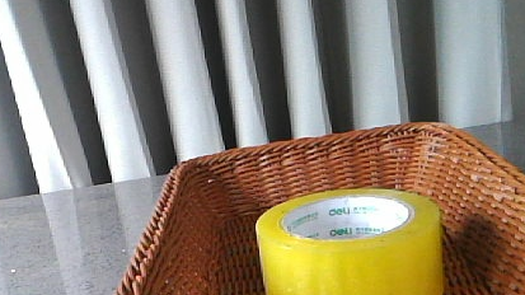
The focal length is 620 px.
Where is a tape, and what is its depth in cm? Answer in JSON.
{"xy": [350, 254], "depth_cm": 33.3}
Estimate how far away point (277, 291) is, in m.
0.37
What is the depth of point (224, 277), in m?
0.45
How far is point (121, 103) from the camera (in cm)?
75.4
